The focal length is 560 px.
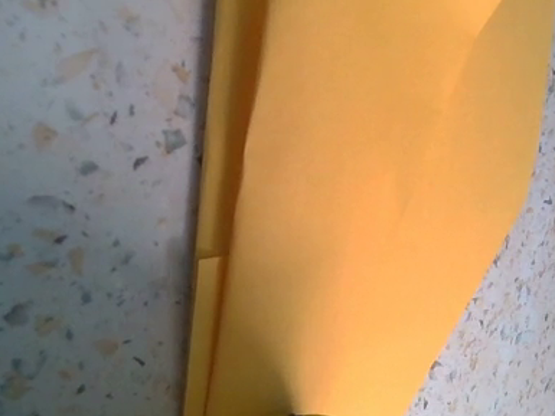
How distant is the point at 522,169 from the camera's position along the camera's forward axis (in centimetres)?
13.7

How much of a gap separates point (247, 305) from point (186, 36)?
0.121ft

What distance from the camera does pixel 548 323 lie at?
0.17 meters

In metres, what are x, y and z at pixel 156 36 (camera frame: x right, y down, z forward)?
(-0.014, -0.020, 0.067)

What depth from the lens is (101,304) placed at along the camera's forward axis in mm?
67

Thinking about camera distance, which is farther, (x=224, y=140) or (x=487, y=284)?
(x=487, y=284)

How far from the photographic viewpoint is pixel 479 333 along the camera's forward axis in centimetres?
13.6

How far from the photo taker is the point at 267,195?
78mm

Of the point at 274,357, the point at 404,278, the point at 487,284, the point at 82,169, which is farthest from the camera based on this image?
the point at 487,284

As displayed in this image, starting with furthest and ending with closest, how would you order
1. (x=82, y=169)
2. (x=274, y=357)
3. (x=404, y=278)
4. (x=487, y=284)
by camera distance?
1. (x=487, y=284)
2. (x=404, y=278)
3. (x=274, y=357)
4. (x=82, y=169)

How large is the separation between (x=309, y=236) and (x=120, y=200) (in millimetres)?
30

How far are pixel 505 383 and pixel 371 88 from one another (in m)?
0.10

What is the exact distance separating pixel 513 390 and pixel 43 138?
0.488 feet

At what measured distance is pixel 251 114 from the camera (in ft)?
0.24

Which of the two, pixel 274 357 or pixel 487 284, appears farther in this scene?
pixel 487 284

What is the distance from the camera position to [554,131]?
145 millimetres

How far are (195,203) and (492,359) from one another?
0.10m

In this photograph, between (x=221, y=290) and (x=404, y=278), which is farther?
(x=404, y=278)

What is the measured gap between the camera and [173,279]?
0.241 feet

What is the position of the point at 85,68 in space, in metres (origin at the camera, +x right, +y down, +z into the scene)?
(-0.021, -0.015, 0.062)

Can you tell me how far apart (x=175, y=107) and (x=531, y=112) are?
3.87 inches

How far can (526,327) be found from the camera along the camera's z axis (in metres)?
0.16

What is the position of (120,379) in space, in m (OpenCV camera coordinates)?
(-0.020, 0.022, 0.070)
